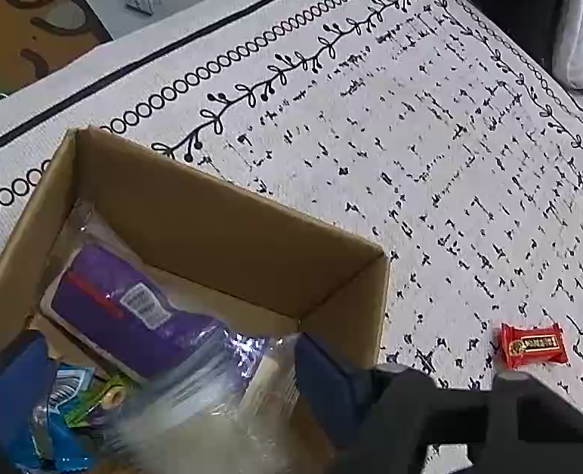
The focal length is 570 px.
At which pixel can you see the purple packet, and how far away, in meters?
(126, 308), 0.238 meters

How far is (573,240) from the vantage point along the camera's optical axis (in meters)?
0.472

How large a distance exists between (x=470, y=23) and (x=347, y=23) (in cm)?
17.1

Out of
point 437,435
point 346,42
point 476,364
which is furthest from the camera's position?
point 346,42

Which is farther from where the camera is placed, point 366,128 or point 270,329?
point 366,128

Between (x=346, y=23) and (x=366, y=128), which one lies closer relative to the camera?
(x=366, y=128)

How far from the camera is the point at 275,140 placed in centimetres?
37.8

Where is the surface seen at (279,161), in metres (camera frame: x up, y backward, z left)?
(0.050, -0.374, 0.007)

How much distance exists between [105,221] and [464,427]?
218mm

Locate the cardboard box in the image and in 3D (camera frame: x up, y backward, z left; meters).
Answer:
(202, 232), at (0.002, -0.265, 0.042)

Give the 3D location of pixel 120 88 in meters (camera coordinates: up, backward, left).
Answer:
(0.095, -0.340, 0.108)

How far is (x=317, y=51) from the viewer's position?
0.435 meters

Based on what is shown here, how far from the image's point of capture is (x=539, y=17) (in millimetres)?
540

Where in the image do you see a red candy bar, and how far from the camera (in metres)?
[532,345], 0.378 metres

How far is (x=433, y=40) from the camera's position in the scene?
51.2 cm

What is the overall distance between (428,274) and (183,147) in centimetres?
18.8

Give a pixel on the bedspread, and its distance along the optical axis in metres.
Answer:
(443,126), 0.454 metres

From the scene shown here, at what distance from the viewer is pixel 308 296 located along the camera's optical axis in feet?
0.964

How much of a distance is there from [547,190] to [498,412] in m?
0.452

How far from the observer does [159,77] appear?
354 millimetres

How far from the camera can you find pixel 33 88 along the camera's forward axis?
1.071 ft
